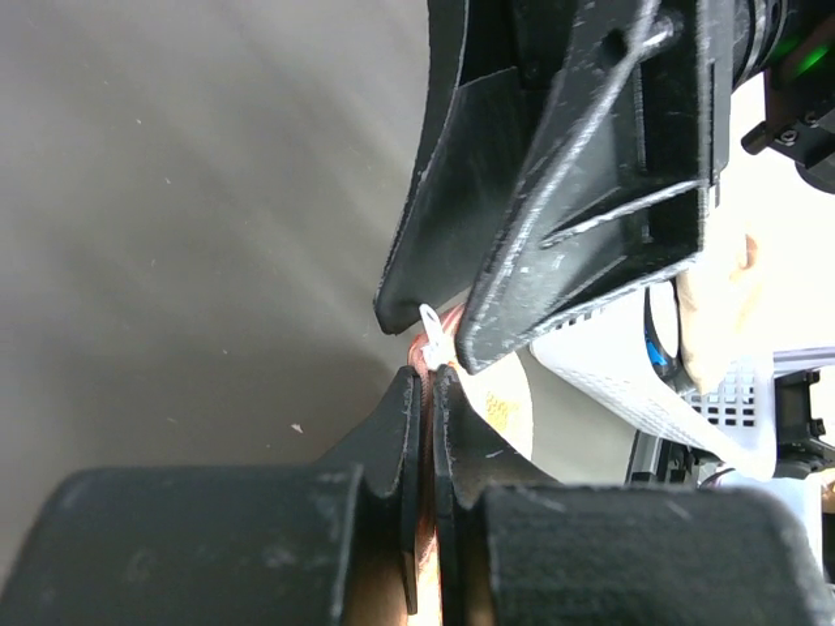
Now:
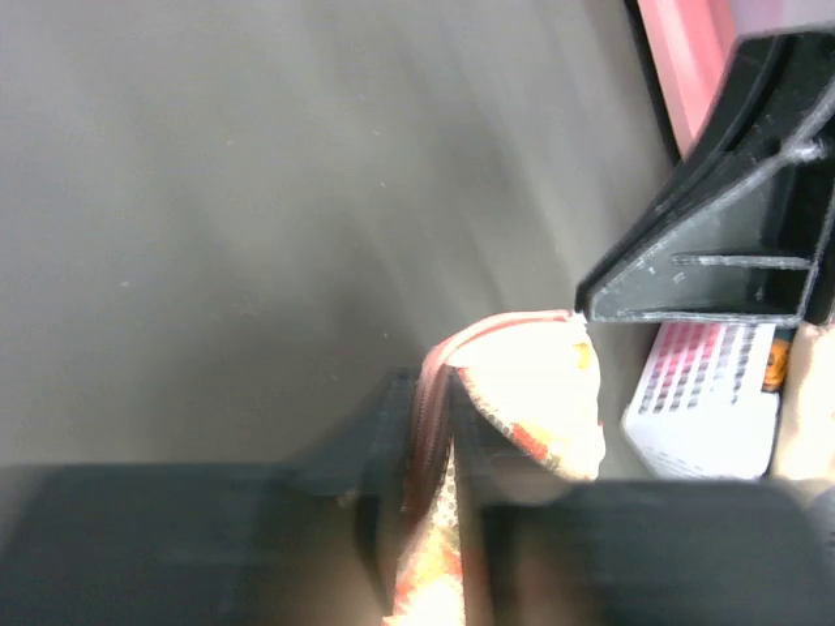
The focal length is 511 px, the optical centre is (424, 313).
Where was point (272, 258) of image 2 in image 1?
[39, 316]
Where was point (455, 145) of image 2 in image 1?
[252, 110]
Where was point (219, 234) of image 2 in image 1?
out of view
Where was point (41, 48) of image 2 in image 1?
out of view
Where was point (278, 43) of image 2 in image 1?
out of view
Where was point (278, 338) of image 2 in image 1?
[81, 404]
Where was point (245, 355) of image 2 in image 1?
[41, 438]
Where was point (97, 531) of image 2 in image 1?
on the gripper
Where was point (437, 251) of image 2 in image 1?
[263, 239]
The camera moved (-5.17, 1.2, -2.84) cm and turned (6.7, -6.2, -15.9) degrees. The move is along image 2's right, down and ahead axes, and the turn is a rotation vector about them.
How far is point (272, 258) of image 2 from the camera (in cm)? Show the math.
In image 1: (39, 316)
Lens distortion: small
With the camera's turn undone = (39, 316) rotated by (-6.7, 6.2, 15.9) degrees = (125, 282)
Shift in x = 125 − 272 = -147 px
Pixels from centre = 125 − 424 = -299 px
Depth = (focal length × move right − pixels from centre × move ahead) ÷ shift = (511 × (-5.17) − (-299) × (-2.84)) ÷ (-147) = (-2641.87 − 849.16) ÷ (-147) = -3491.03 ÷ (-147) = 23.7 cm
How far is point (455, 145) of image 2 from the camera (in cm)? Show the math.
In image 1: (252, 110)
Lens distortion: small
With the camera's turn undone = (252, 110) rotated by (-6.7, 6.2, 15.9) degrees = (366, 151)
Shift in x = 366 − 455 = -89 px
Pixels from centre = 366 − 424 = -58 px
Depth = (focal length × move right − pixels from centre × move ahead) ÷ shift = (511 × (-5.17) − (-58) × (-2.84)) ÷ (-89) = (-2641.87 − 164.72) ÷ (-89) = -2806.59 ÷ (-89) = 31.5 cm
